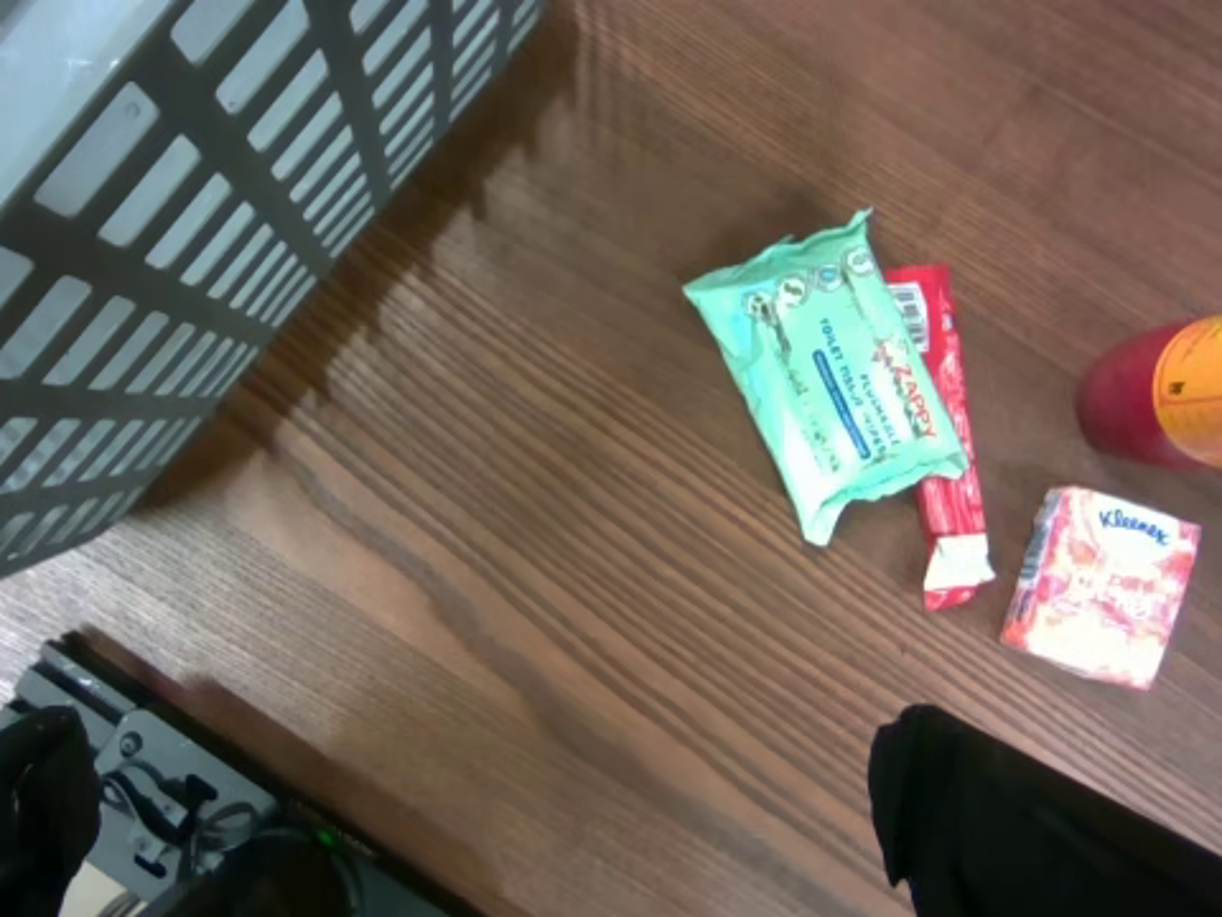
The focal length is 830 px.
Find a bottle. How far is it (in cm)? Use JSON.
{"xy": [1192, 396], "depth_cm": 30.6}
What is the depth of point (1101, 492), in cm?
34.5
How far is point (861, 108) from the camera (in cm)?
37.6
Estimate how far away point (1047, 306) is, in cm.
37.2
